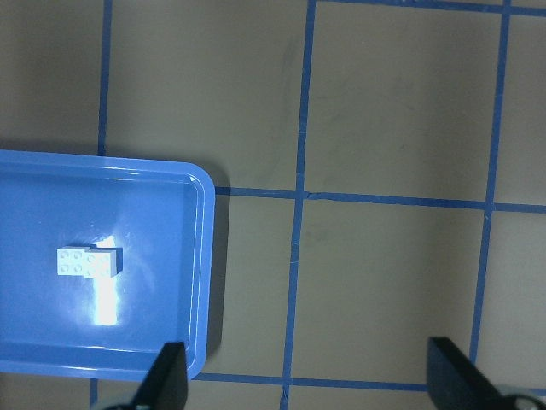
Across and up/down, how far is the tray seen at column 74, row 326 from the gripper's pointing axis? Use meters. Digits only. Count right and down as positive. (-0.267, 0.134)
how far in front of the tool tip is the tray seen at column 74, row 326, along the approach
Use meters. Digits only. 0.329
